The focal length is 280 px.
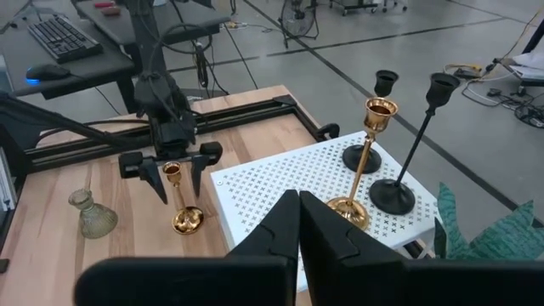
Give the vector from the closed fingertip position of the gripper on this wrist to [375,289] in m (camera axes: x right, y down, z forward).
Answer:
(0.006, 0.003, -0.066)

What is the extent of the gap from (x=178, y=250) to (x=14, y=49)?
1108mm

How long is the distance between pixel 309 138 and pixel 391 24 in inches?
169.30

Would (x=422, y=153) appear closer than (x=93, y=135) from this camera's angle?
No

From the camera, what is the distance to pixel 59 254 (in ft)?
1.71

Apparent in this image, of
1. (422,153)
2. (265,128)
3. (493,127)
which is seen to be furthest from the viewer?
(493,127)

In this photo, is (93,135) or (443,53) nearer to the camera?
(93,135)

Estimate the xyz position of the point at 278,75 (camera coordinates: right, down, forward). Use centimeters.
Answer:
(5.9, -85.5, 297.1)

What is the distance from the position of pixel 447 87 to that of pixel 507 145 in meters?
2.48

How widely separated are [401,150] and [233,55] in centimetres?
221.1

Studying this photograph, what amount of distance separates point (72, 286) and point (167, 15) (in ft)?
3.50

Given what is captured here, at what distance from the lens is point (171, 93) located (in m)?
0.51

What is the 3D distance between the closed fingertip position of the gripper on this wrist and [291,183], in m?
0.35

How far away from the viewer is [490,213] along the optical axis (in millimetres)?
1671

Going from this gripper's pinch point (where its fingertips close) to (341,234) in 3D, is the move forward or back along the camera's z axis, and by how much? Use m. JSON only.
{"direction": "back", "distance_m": 0.041}

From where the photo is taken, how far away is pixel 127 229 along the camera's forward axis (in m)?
0.56

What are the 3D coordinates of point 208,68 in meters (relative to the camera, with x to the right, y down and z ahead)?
(-0.388, -0.524, 1.674)

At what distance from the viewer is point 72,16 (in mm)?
1296

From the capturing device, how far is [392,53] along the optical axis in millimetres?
3427

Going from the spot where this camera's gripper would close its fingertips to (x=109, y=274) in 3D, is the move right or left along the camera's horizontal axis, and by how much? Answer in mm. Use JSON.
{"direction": "left", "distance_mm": 31}

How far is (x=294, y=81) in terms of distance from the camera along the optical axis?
2.88 m

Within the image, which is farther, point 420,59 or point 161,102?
point 420,59

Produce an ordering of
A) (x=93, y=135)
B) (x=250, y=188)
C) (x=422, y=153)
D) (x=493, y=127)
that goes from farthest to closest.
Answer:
(x=493, y=127) → (x=422, y=153) → (x=93, y=135) → (x=250, y=188)

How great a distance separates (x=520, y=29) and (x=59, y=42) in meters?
5.49

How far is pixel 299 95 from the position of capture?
2667 millimetres

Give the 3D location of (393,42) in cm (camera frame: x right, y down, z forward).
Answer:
(160.6, -149.9, 368.8)

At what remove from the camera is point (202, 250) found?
0.53 m
